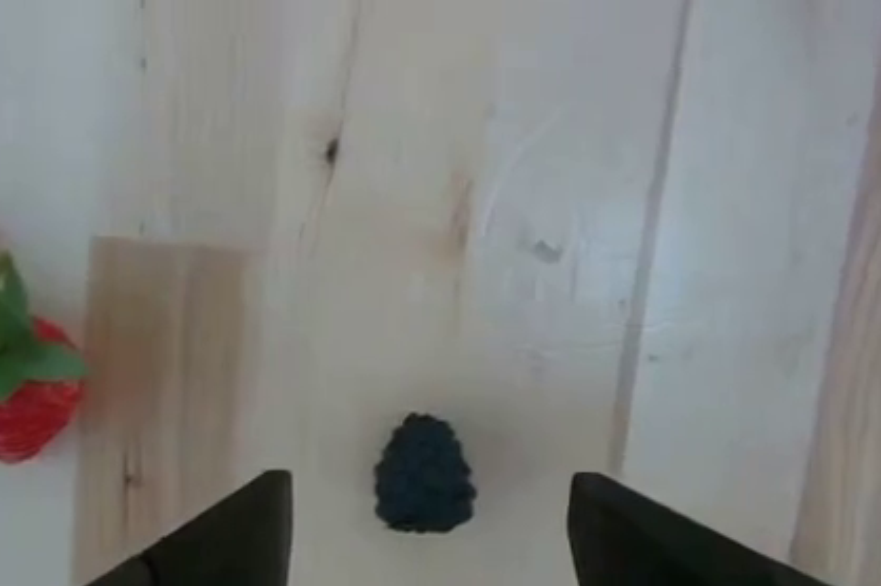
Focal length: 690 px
(1) Quick one: depth of the small dark berry seen at (426, 473)? A rough figure will do.
Solution: Roughly 6 in
(2) Quick one: is the small dark berry seen at (426, 473) under 1.7 in wide? Answer yes or no.
Solution: Yes
